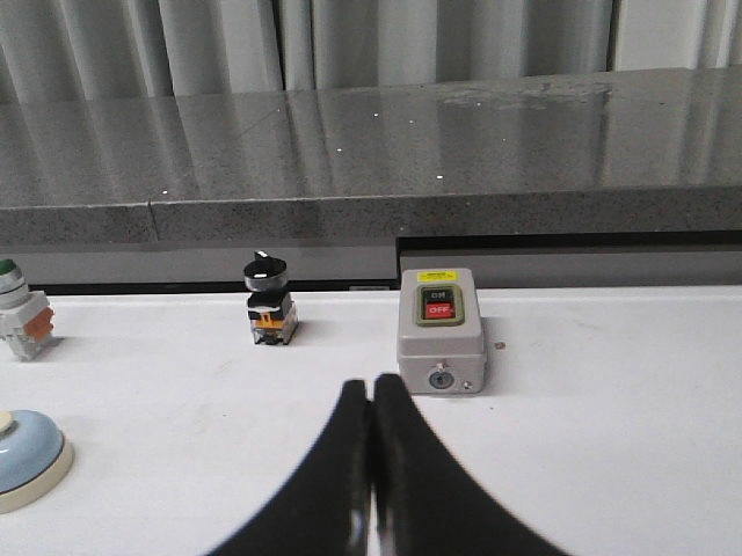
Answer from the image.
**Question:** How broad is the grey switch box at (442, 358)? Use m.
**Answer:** 0.056 m

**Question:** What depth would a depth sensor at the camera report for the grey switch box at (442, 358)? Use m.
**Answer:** 0.378 m

